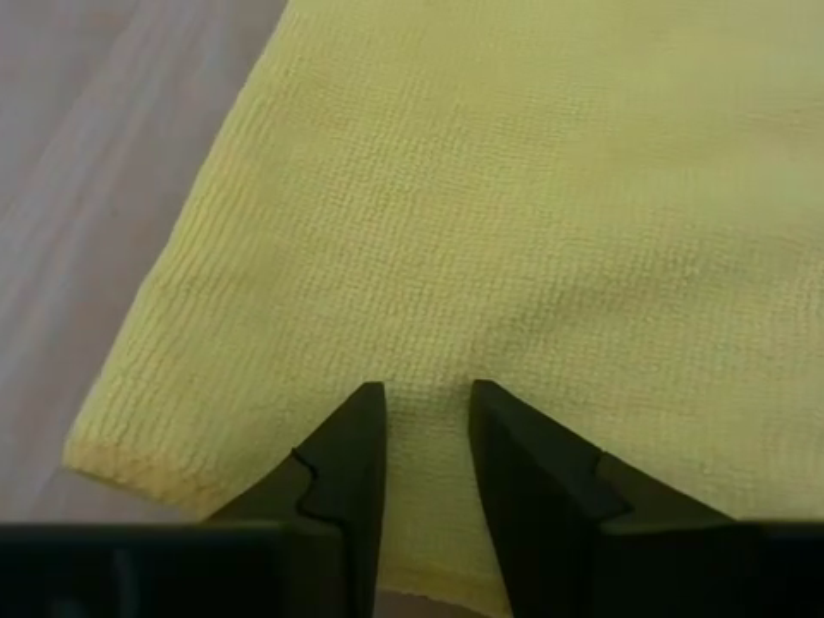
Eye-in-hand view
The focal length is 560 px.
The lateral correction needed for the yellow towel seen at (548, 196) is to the right.
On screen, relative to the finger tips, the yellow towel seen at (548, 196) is higher.
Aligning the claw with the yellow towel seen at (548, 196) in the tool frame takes 2.5 centimetres right and 3.9 centimetres up.
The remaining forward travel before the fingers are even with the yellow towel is 2.0 centimetres.
